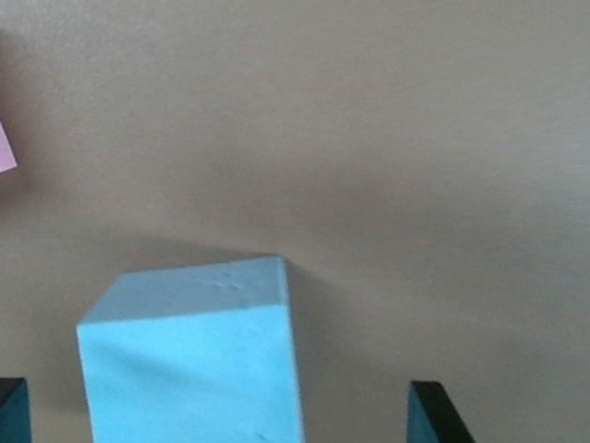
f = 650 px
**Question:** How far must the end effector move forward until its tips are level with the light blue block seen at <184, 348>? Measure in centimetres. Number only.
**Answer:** 2.3

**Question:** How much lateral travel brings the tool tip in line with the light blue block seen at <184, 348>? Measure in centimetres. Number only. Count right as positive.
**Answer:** -1.1

